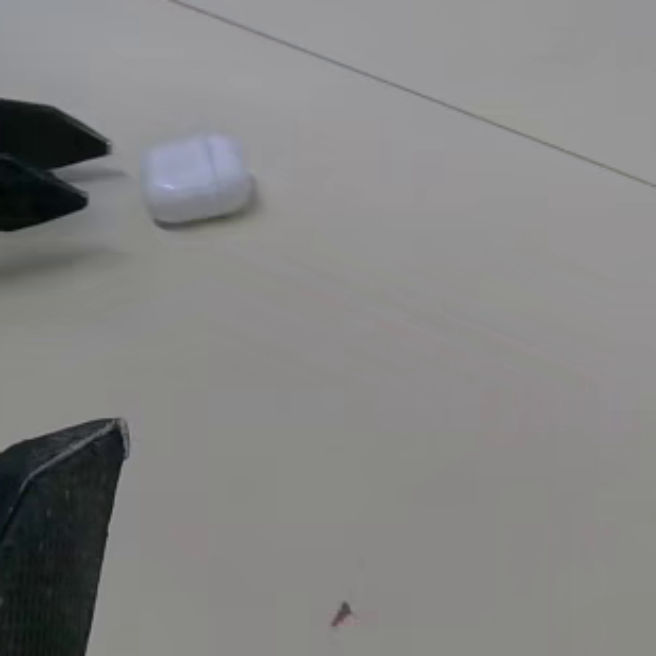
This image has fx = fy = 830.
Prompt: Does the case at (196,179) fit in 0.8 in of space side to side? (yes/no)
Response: No

